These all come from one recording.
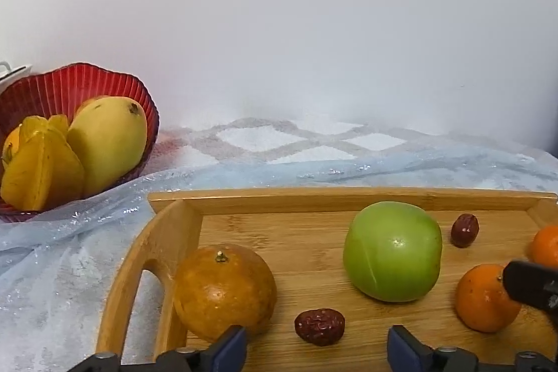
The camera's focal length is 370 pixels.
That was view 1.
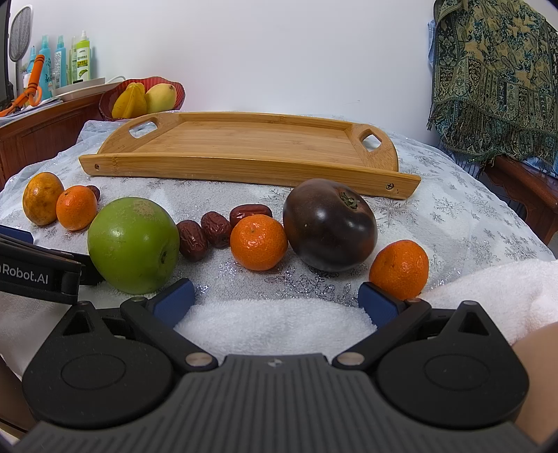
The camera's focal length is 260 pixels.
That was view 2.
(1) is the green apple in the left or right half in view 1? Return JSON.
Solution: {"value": "right"}
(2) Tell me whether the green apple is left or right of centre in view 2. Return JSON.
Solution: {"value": "left"}
